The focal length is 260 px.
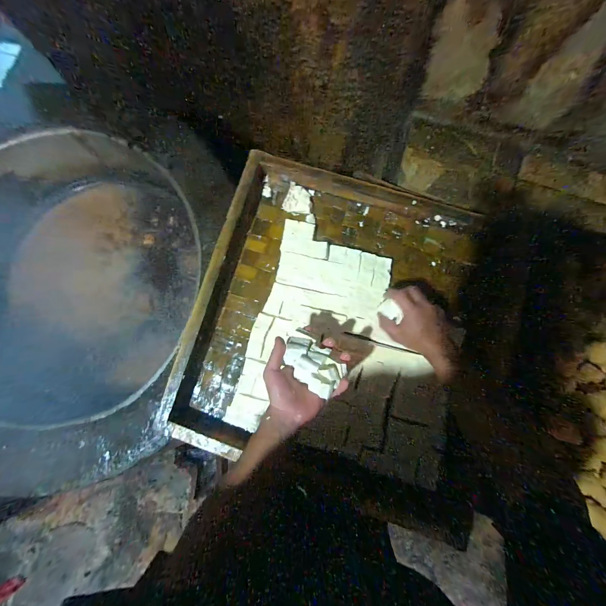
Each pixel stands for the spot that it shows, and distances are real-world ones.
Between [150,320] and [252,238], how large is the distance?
55.7 cm

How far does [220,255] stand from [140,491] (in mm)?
1130

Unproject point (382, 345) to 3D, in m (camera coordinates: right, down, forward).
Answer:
(0.157, 0.085, 0.518)

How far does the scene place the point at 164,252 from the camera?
0.94m

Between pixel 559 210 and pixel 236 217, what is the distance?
642 mm

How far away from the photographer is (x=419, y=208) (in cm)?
57.2

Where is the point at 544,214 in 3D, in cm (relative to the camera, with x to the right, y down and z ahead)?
(48.5, -17.7, 52.5)

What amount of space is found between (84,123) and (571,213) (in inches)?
49.79

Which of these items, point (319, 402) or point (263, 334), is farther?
point (263, 334)

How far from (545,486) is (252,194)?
2.784 feet

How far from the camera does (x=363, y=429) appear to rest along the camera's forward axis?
0.54 meters

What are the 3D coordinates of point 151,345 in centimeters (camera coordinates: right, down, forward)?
(-51.4, 14.4, 88.7)

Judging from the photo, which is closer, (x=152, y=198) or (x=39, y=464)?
(x=39, y=464)

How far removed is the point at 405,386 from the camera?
53.1 cm

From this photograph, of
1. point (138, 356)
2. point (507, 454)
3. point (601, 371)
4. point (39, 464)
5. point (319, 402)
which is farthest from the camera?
point (138, 356)

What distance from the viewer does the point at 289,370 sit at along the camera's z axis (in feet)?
1.39

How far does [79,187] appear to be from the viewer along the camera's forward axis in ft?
2.90

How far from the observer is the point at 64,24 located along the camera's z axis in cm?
65.9

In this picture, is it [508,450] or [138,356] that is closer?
[508,450]

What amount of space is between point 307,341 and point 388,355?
0.641ft

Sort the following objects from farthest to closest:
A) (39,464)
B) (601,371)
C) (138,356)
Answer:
(138,356)
(39,464)
(601,371)

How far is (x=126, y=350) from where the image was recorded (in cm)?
86.4

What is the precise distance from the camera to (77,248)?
90.6cm
